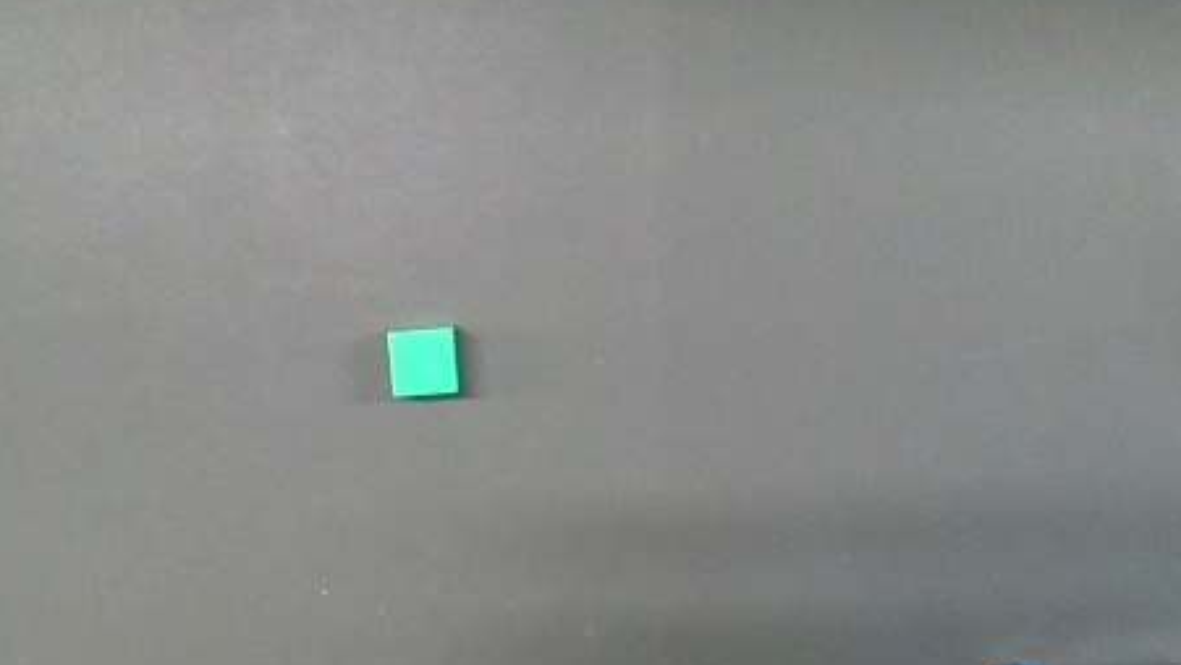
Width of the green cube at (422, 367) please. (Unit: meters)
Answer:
0.038 m
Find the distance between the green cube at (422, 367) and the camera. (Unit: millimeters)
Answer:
566 mm
